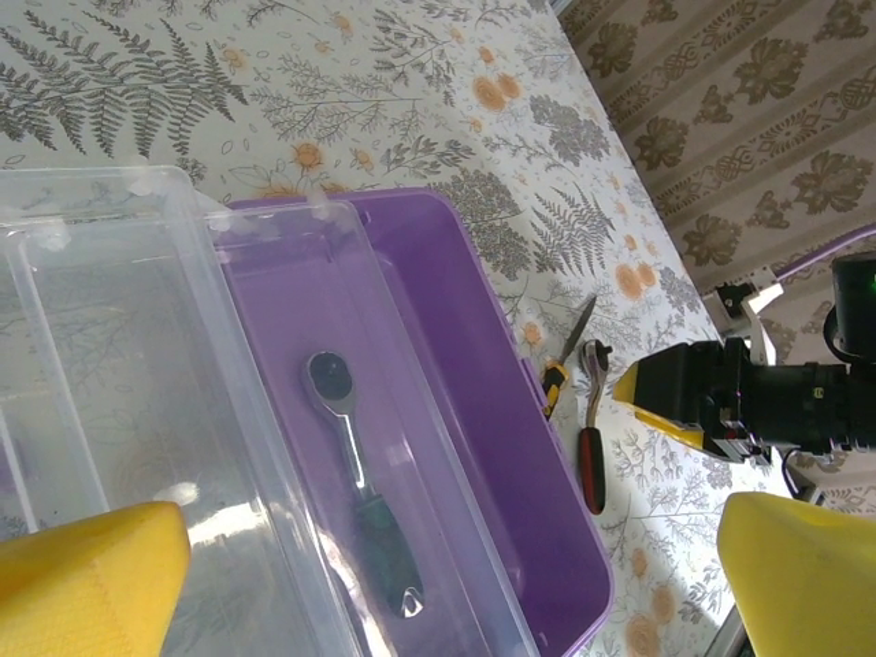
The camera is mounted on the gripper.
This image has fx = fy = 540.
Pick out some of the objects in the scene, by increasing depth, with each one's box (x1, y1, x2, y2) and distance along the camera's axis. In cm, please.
- clear plastic lid: [0, 167, 537, 657], 27.0 cm
- purple plastic box: [230, 189, 613, 657], 33.9 cm
- yellow utility knife: [542, 296, 597, 419], 42.8 cm

